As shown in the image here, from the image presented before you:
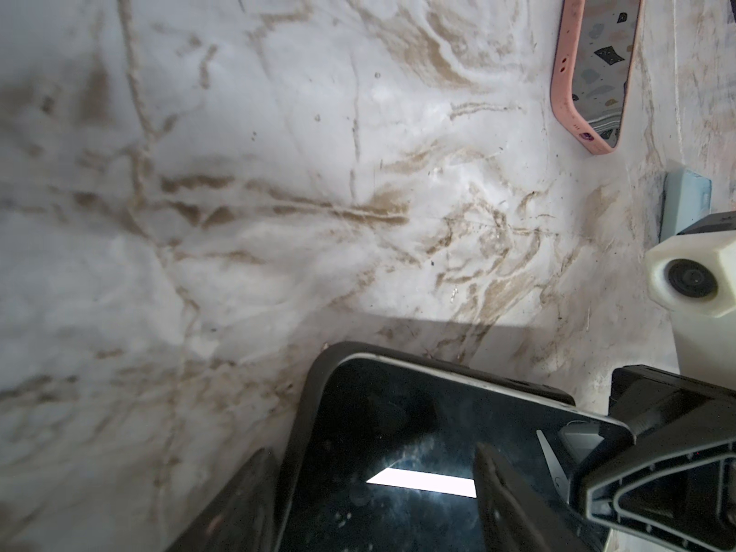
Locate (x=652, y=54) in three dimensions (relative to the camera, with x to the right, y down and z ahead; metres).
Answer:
(0.230, -0.167, 0.254)

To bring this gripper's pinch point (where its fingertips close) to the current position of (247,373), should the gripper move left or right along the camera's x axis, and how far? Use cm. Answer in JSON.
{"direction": "left", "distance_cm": 3.6}

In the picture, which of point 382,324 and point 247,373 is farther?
point 382,324

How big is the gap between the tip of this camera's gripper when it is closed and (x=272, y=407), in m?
0.035

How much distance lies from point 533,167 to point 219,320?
16.7 cm

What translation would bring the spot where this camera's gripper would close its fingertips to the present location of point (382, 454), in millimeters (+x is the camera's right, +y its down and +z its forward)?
(4, 2, 11)

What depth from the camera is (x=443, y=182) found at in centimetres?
13.1

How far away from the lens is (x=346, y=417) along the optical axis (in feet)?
0.311

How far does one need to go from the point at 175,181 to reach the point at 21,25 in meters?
0.035

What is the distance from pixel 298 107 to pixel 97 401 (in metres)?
0.089

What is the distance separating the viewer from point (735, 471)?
4.85 inches

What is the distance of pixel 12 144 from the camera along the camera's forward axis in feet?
0.212

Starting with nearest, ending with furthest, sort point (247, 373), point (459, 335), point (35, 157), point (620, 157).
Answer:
point (35, 157), point (247, 373), point (459, 335), point (620, 157)

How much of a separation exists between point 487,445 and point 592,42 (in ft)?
0.687

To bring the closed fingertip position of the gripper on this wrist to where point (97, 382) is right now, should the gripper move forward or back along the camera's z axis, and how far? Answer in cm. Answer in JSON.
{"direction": "back", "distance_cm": 1.9}

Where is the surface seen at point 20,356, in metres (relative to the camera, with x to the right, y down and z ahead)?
(-0.072, 0.016, 0.066)

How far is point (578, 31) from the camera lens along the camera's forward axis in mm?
164

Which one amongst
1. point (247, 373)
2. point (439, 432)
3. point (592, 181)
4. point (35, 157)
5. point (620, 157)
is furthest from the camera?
point (620, 157)

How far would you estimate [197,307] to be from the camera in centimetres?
8.3

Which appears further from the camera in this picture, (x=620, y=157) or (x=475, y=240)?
(x=620, y=157)

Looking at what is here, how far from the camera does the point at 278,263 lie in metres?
0.094

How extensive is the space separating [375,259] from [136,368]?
75 mm

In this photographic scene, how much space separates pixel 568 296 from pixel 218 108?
21.2 centimetres

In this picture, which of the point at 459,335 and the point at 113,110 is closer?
the point at 113,110

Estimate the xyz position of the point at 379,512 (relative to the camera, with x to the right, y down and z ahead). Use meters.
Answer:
(0.004, 0.077, 0.105)

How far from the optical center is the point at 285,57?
3.67 inches

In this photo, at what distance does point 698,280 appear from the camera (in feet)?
0.450
